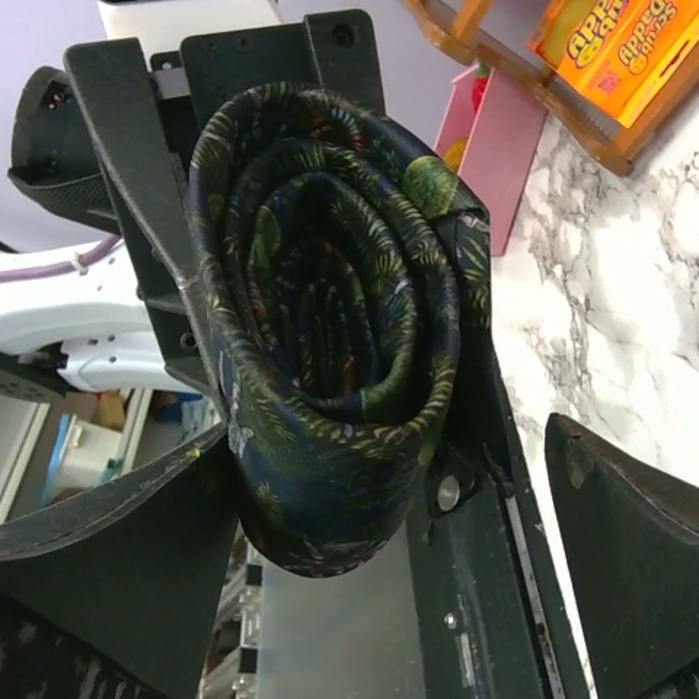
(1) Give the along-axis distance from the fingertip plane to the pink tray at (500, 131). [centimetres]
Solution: 41 centimetres
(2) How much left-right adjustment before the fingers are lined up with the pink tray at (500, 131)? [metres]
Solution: 0.08 metres to the right
